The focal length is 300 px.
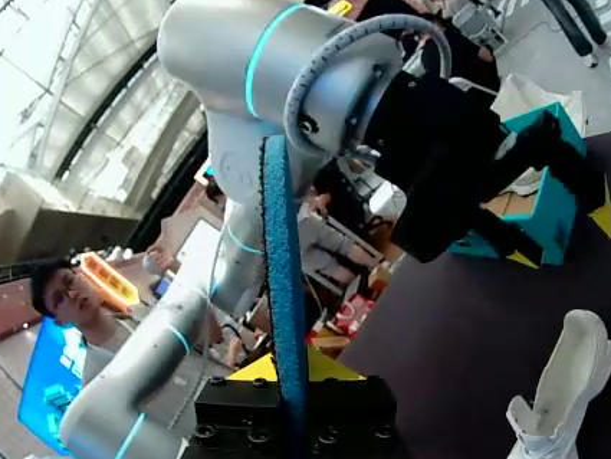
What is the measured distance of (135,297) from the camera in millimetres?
4403

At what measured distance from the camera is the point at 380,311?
89.8cm

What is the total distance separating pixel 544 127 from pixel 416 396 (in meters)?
0.58

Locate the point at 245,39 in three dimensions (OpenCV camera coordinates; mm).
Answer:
(-40, -128, 172)

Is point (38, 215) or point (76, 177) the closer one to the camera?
point (38, 215)

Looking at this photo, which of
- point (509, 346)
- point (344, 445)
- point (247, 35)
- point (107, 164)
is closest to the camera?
point (344, 445)

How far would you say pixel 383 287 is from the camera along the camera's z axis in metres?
2.11

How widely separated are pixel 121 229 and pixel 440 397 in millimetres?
7725

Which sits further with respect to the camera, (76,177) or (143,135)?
(143,135)

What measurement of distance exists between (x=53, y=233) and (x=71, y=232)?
498mm

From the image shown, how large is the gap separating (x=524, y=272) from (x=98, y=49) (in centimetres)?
655.1

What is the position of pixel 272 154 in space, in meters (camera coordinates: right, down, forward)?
(-0.010, -0.024, 0.095)

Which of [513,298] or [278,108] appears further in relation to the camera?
[513,298]

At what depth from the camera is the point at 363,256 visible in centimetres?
278.5

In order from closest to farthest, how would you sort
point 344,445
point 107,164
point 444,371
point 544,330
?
point 344,445 < point 544,330 < point 444,371 < point 107,164

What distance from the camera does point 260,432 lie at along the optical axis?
0.07 metres

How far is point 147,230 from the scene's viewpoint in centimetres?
722.2

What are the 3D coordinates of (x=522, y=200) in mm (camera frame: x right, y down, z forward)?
(514, -71, 581)

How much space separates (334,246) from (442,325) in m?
2.13

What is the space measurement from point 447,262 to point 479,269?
129 millimetres

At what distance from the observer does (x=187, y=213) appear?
7.23m

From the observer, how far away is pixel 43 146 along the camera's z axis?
12.458 ft

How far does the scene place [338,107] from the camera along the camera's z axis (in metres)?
0.17
